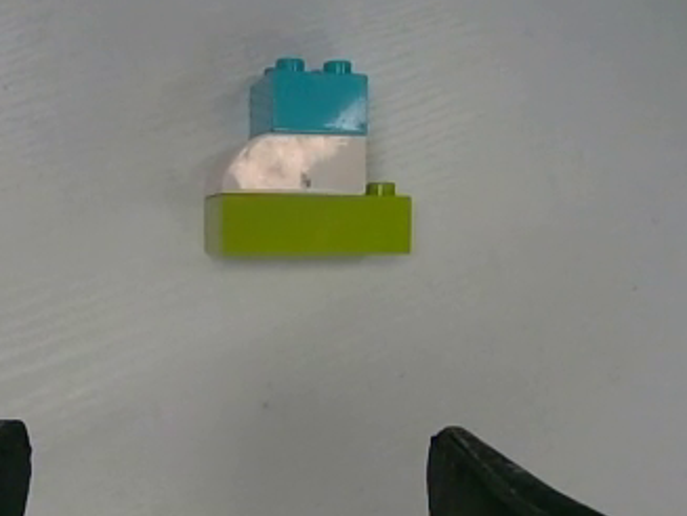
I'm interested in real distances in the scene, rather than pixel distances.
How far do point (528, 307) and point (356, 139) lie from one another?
105 mm

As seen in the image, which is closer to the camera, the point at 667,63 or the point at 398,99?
the point at 398,99

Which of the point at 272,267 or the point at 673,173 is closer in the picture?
the point at 272,267

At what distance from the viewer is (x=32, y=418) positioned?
0.873ft

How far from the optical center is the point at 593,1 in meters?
0.332

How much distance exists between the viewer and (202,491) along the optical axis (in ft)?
0.938

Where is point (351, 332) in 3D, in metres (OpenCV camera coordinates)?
(0.003, 0.028, 0.303)

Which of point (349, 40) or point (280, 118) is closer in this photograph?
point (280, 118)

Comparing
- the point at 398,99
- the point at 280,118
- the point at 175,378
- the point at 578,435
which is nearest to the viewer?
the point at 280,118

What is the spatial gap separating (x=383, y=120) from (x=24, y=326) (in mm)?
146

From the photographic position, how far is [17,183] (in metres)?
0.264

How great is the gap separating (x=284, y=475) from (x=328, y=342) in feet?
0.168

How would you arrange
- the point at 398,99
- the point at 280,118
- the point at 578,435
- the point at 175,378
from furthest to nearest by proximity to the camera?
the point at 578,435
the point at 398,99
the point at 175,378
the point at 280,118

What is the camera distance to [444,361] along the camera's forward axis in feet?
1.035

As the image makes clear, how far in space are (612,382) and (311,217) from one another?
15.4 cm

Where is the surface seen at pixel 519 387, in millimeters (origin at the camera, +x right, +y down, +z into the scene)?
(68, 51, 326)

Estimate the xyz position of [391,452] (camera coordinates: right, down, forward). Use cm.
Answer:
(1.8, 7.4, 30.9)

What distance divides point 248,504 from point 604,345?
0.155 meters

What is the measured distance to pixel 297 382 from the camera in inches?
11.68

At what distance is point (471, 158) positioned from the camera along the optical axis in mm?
317

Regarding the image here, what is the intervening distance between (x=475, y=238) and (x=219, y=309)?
101 mm

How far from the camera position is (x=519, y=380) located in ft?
1.070

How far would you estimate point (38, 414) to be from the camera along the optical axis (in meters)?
0.267
